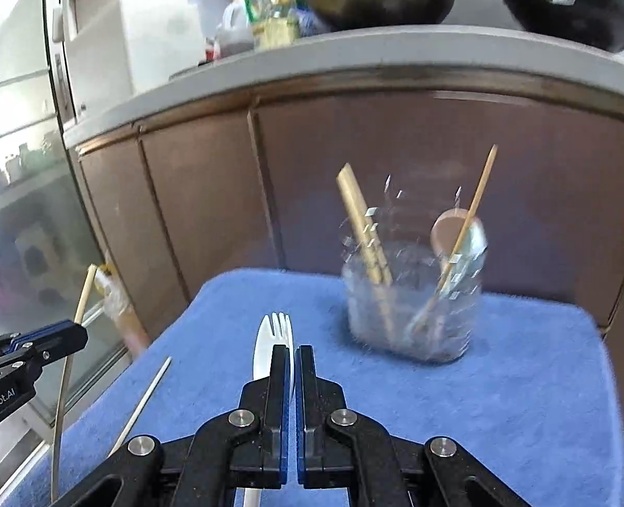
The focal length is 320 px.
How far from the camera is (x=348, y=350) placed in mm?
347

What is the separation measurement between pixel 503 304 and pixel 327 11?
1.957 feet

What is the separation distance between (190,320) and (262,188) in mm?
220

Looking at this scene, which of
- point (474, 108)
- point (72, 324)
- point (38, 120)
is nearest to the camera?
point (72, 324)

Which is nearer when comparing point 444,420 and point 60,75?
point 444,420

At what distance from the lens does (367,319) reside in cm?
32.6

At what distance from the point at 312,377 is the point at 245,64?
0.406m

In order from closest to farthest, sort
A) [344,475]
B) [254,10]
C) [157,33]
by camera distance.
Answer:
[344,475], [157,33], [254,10]

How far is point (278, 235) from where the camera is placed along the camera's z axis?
0.496 m

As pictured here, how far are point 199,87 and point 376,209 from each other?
31.0 centimetres

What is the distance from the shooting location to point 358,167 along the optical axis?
1.297ft

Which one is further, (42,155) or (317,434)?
(42,155)

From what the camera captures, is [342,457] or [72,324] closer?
[342,457]

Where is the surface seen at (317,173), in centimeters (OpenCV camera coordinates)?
(0.8, -10.7, 42.1)

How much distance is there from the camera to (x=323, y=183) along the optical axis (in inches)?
16.73

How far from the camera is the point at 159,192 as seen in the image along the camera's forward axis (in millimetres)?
548

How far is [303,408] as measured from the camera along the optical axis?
3.26 inches

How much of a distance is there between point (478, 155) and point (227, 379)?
386 mm

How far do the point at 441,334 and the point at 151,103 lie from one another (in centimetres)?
53.8

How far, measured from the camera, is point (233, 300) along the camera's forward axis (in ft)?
1.514

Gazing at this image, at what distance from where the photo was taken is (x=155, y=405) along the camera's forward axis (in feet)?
0.965

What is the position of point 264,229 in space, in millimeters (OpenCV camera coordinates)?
(-74, -38, 499)

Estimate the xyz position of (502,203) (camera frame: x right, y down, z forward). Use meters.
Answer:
(0.236, -0.064, 0.342)
